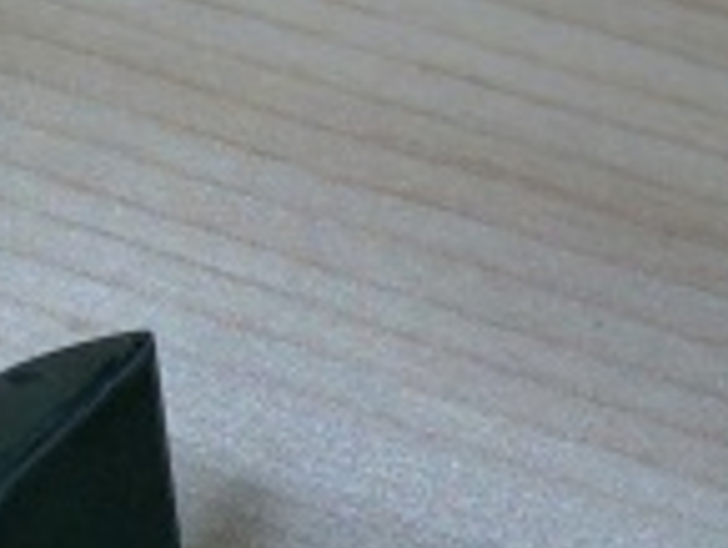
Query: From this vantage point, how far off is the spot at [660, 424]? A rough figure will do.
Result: Roughly 10cm.
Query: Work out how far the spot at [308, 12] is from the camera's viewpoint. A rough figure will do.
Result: That's 13cm.
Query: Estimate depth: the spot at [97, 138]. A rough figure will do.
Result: I'd say 13cm.
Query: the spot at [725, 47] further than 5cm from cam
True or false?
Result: True
